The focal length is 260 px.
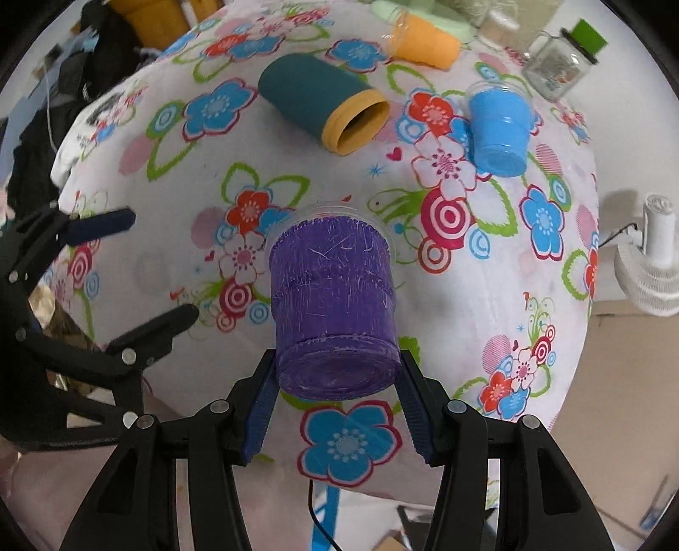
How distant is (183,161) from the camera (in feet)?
0.656

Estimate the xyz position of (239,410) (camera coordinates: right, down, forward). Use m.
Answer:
(-0.032, 0.040, 0.076)

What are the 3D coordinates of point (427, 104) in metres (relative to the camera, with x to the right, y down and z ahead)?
(0.095, -0.196, 0.214)

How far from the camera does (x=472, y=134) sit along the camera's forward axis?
0.214 m

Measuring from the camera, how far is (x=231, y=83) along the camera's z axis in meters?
0.209

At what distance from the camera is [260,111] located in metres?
0.206

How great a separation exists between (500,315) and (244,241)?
0.229m

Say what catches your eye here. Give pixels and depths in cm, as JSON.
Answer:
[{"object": "purple cup", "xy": [333, 305], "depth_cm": 9.8}, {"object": "floral tablecloth", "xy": [219, 364], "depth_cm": 18.9}]

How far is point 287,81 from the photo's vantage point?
6.30 inches

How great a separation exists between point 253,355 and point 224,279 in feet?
0.210

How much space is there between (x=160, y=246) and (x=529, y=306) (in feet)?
1.148

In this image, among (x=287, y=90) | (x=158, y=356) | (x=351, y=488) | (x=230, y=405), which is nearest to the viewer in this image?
(x=230, y=405)

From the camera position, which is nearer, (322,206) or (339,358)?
(339,358)

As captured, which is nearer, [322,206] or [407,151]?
[322,206]

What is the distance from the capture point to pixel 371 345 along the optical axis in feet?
0.299

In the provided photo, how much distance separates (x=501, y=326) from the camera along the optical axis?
0.201 metres

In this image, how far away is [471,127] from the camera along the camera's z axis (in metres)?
0.196

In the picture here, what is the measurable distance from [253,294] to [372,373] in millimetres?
126
